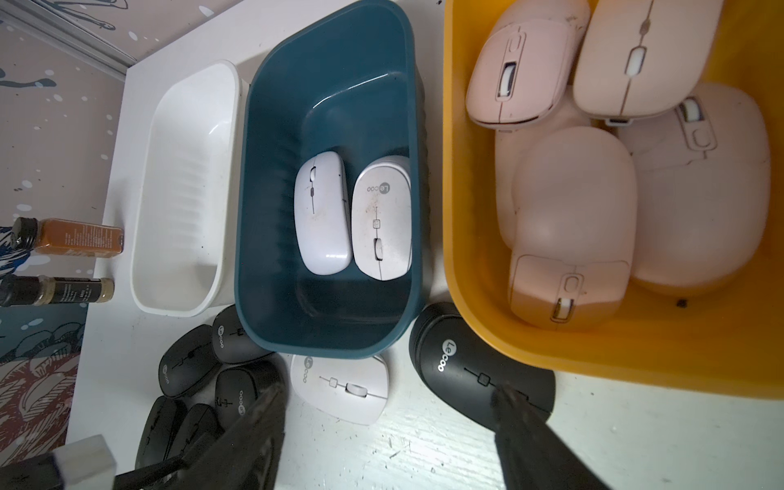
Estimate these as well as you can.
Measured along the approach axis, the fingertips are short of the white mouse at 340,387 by 8.5 cm.
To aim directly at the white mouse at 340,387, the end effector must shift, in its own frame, down.
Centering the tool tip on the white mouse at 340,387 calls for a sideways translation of 4.0 cm to the left.
